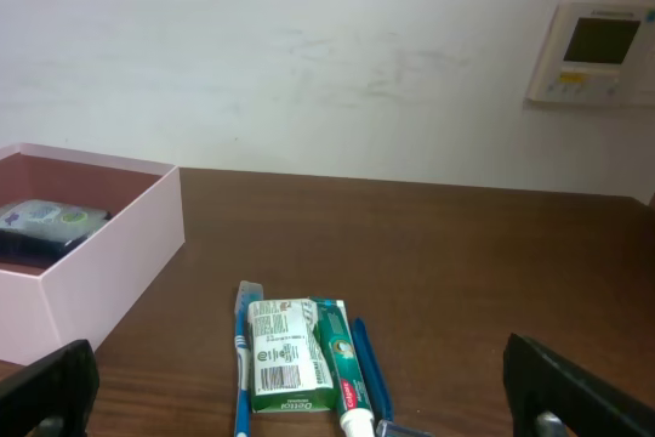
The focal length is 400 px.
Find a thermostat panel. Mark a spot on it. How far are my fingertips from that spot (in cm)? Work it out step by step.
Where the fingertips would meet: at (285, 361), depth ≈ 9.5 cm
Thermostat panel: at (604, 49), depth ≈ 52.5 cm
Forward = object depth - fingertip depth = 52.5 - 9.5 = 43.0 cm
Right of the fingertips ≈ 42.9 cm
Down from the fingertips ≈ -26.1 cm
Straight-line distance = sqrt(forward^2 + right^2 + down^2) = sqrt(43.0^2 + 42.9^2 + (-26.1)^2) = 66.1 cm
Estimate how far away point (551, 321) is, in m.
0.363
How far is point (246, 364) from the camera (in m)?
0.283
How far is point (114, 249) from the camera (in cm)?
30.3
